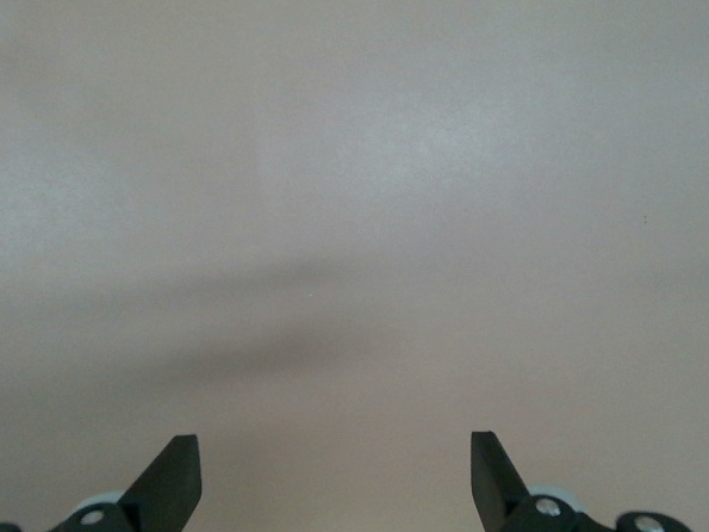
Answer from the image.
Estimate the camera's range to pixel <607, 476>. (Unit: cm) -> Depth: 62.2 cm.
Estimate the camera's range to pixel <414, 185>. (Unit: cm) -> Depth: 56.8 cm.
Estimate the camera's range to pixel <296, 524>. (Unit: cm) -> Depth: 63.6 cm.
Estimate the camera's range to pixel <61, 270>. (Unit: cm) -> Depth: 58.6 cm.
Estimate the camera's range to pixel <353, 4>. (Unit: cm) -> Depth: 53.8 cm.
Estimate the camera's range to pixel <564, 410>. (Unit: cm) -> Depth: 61.0 cm.
